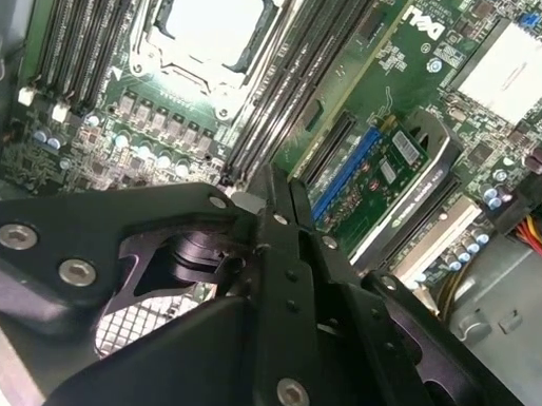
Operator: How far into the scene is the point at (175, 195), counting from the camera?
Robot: 11.0 cm.
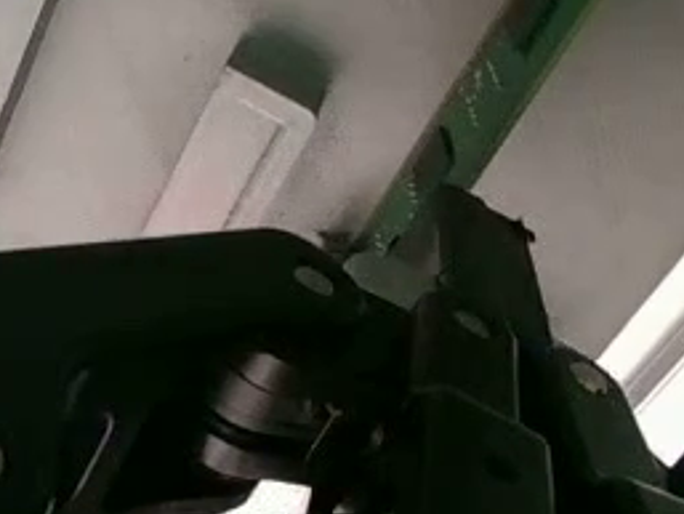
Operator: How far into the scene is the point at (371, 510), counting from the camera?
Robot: 9.7 cm.
